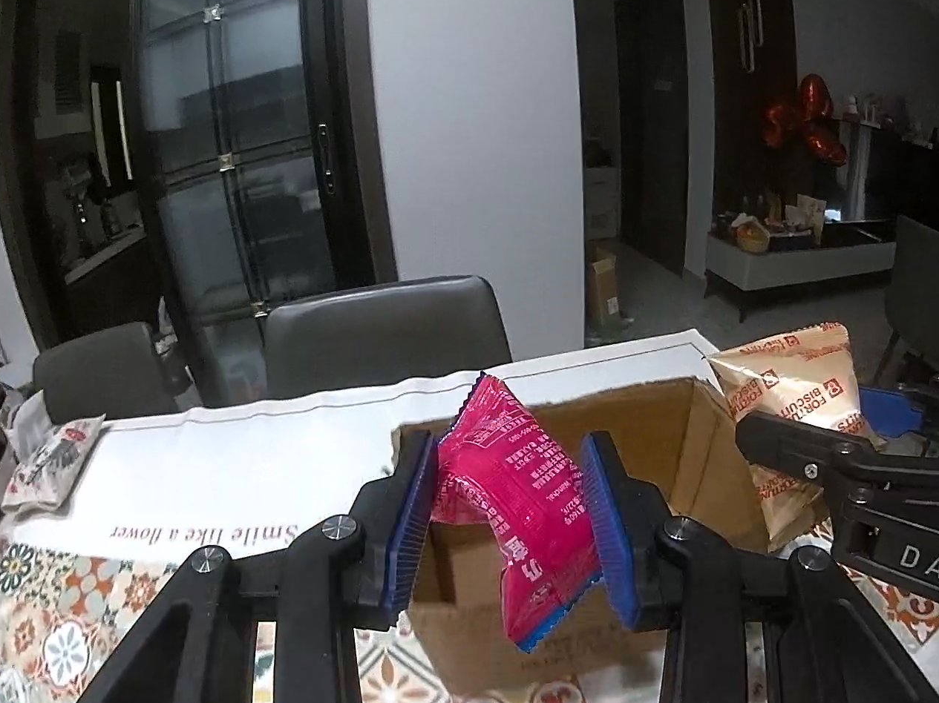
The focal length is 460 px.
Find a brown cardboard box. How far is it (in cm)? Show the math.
Location: (603, 310)
Opposite edges: (602, 248), (602, 325)
Apparent size = 325 - 248 = 77 px
Physical size ≈ 27.5 cm
Distance from the camera = focal length × physical size / apparent size = 460 × 27.5 / 77 = 164.3 cm
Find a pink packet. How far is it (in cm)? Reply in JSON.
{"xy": [508, 477], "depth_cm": 11.1}
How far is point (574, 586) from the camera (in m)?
0.103
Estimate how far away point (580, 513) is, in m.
0.108
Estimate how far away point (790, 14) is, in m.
1.810
